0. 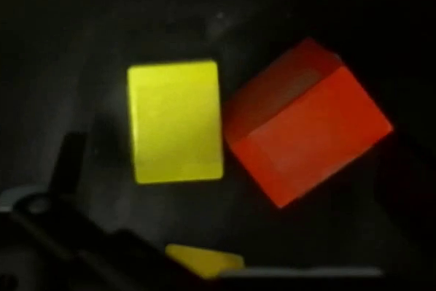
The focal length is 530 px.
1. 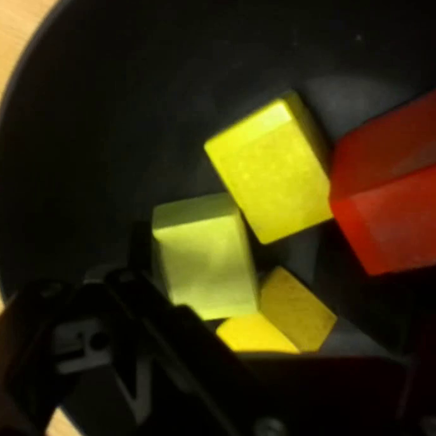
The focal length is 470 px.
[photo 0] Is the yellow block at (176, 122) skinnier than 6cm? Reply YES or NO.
YES.

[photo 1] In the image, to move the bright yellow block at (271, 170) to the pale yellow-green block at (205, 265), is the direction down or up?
down

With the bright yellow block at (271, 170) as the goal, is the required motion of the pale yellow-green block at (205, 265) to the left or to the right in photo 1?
right

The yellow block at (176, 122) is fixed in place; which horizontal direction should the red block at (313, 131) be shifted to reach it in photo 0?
left

